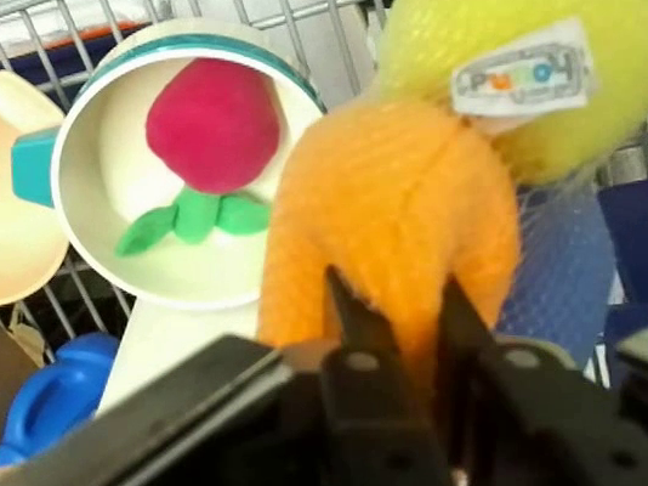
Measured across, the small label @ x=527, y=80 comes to 0.6 in.
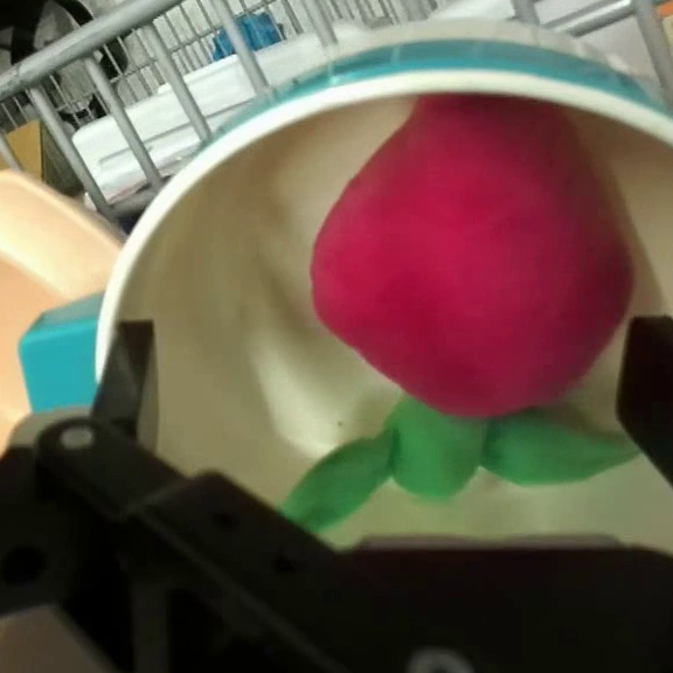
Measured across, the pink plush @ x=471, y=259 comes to 2.3 in.
